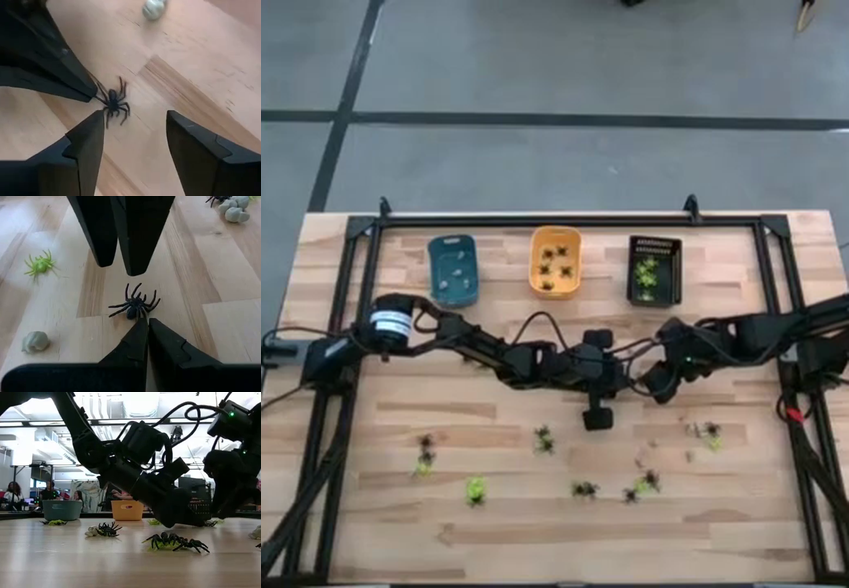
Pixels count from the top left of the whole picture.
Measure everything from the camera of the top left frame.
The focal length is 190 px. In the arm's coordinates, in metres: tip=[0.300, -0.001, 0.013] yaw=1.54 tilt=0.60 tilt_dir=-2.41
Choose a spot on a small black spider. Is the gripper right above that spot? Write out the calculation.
Small black spider: at (114, 104)
Spot straight below the gripper: (148, 118)
Error right in the image ≈ -0.024 m
Error up in the image ≈ 0.008 m
Image right, in the arm's axes = (cos(yaw), sin(yaw)) = (cos(1.54), sin(1.54)) = (0.031, 1.000)
Image up, in the arm's axes = (-sin(yaw), cos(yaw)) = (-1.000, 0.031)
Move = error right · image right + error up · image up = -0.024 · (0.031, 1.000) + 0.008 · (-1.000, 0.031) = (-0.009, -0.024) m
Target = tip + move = (0.300, -0.001) + (-0.009, -0.024) = (0.291, -0.025) m
Distance to move = √((-0.009)² + (-0.024)²) = 0.026 m
Lined up (within 0.02 m)? 0.026 ≥ 0.02, so no
